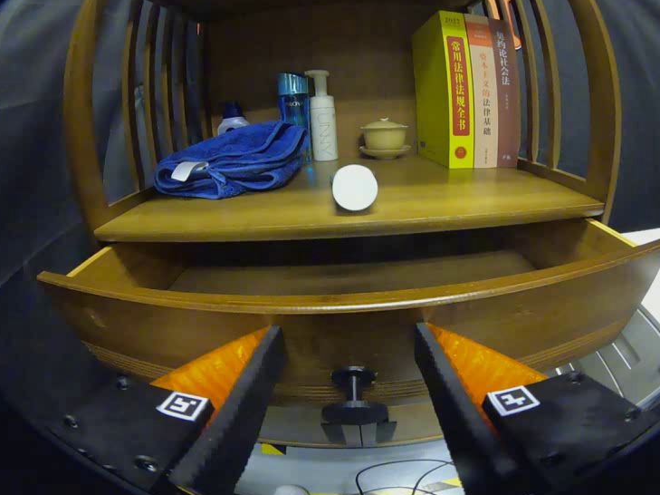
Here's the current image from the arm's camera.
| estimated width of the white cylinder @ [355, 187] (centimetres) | 3.8 |
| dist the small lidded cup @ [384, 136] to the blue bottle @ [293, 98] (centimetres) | 17.3 |
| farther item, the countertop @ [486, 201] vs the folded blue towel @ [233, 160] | folded blue towel |
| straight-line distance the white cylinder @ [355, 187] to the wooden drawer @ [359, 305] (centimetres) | 13.0 |
